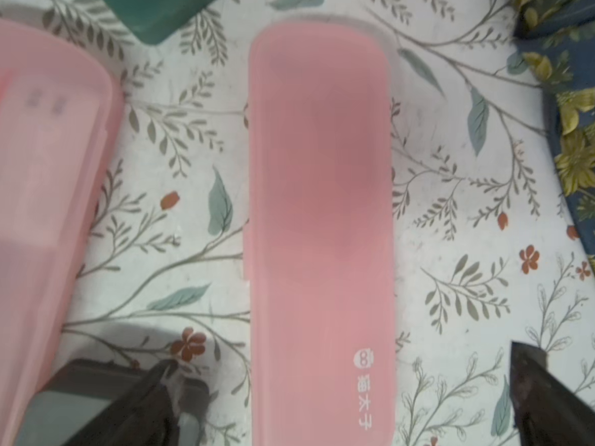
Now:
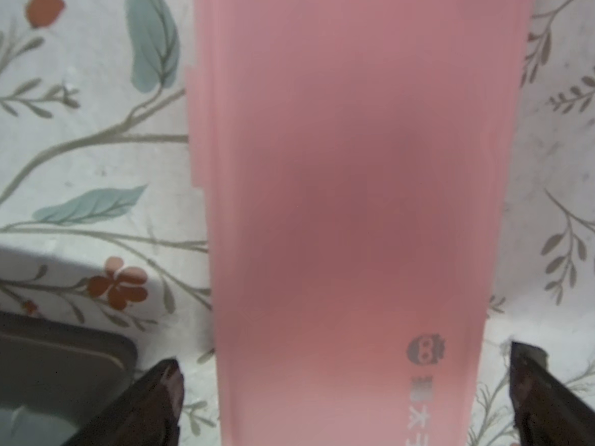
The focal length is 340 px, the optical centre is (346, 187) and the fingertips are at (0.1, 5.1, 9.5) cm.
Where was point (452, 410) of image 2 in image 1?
[383, 397]
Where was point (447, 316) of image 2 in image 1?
[374, 336]
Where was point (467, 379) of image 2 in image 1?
[389, 378]
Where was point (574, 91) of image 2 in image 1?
[425, 216]
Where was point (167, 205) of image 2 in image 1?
[221, 294]
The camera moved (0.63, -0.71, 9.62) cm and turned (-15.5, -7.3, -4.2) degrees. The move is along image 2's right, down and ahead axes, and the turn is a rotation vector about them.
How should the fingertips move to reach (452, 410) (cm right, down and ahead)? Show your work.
Match in image 1: (383, 397)
Lens distortion: small
With the camera's turn undone = (383, 397) rotated by (15.5, 7.3, 4.2) degrees = (410, 292)
Parallax in y = 292 - 410 = -118 px
Pixels from centre = 292 - 187 = 105 px
Depth = (focal length * move down - pixels from centre * move ahead) / parallax = (340 * (-0.71) - 105 * 9.62) / (-118) = (-241.4 - 1010.1) / (-118) = -1251.5 / (-118) = 10.6 cm
Right of the camera: about 3.3 cm
Down from the camera: about 6.5 cm
Offset = (right, down, depth) - fingertips = (3.3, 6.5, 10.6) - (0.1, 5.1, 9.5) = (3.2, 1.4, 1.1) cm
If I closed now, would that point be between the fingertips? maybe
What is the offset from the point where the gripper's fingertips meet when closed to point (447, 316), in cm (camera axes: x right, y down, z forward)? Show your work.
Match in image 1: (374, 336)
Lens distortion: small, but non-square pixels can throw off triangulation
Depth: about 10.1 cm
Right of the camera: about 3.0 cm
Down from the camera: about 3.6 cm
Offset = (right, down, depth) - fingertips = (3.0, 3.6, 10.1) - (0.1, 5.1, 9.5) = (2.9, -1.5, 0.6) cm
If I closed now, would that point be between the fingertips? maybe
